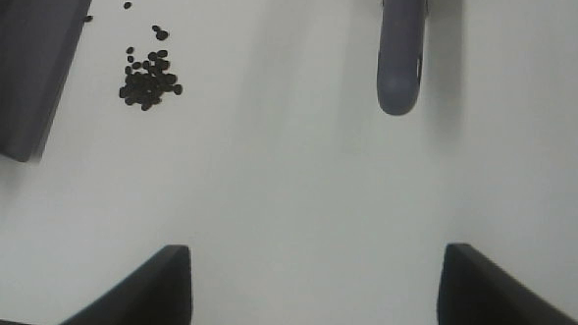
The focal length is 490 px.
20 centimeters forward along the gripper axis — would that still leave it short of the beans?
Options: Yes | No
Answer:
Yes
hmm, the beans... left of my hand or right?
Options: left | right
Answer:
left
